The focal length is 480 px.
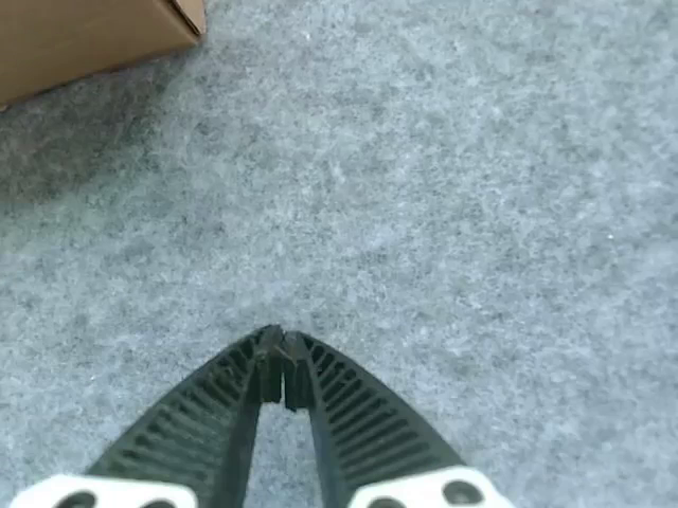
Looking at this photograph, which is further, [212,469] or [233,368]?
[233,368]

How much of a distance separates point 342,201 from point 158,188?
0.197 ft

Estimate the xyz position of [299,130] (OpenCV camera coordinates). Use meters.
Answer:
(-0.010, -0.035, 0.146)

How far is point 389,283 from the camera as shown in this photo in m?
0.135

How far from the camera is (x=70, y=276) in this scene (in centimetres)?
15.7

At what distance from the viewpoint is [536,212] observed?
5.06 inches

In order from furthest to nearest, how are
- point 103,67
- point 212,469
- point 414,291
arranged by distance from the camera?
point 103,67 → point 414,291 → point 212,469

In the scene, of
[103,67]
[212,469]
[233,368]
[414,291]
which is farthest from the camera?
[103,67]

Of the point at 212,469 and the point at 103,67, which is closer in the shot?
the point at 212,469

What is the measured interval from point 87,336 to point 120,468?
8.4 centimetres

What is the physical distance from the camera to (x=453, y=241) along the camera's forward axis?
5.21 inches

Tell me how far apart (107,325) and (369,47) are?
4.61 inches

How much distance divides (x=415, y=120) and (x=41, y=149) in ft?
0.415

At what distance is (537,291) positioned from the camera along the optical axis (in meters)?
0.126

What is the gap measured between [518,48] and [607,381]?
0.091 meters

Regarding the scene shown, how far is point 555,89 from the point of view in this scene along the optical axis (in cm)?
13.1

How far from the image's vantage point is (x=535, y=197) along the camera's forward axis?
12.9cm

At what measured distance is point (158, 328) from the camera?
0.484 feet

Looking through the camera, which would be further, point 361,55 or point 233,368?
point 361,55

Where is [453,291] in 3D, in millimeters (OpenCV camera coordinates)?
(33, 12, 131)

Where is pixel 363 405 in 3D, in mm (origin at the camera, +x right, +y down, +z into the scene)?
(7, 32, 97)

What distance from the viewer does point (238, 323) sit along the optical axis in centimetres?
14.2

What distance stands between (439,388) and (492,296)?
0.028 m
